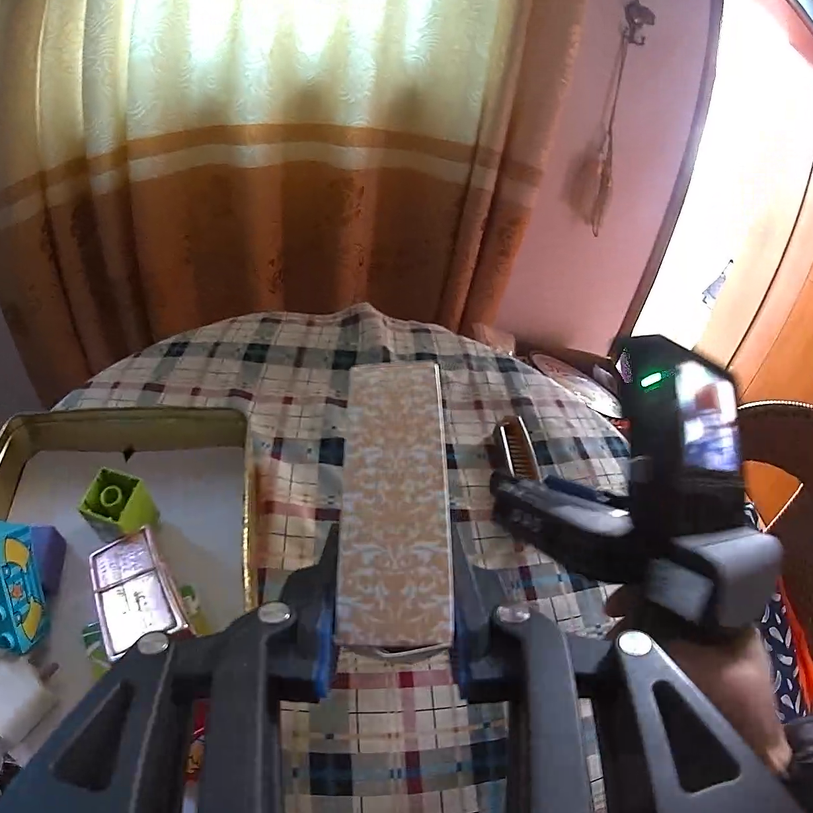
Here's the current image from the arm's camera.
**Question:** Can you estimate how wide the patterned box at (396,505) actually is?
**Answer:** Approximately 0.024 m.

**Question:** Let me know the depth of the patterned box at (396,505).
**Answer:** Approximately 0.091 m.

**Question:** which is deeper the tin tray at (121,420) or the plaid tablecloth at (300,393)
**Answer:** The plaid tablecloth.

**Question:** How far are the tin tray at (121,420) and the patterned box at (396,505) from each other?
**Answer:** Approximately 0.229 m.

